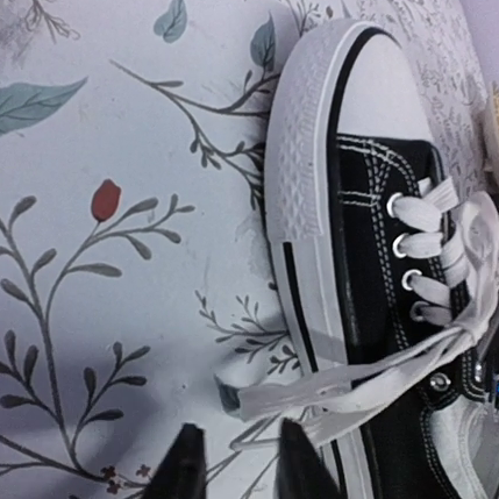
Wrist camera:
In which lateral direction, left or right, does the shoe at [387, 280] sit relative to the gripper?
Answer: right
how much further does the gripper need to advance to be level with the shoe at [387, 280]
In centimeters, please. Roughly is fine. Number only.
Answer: 6
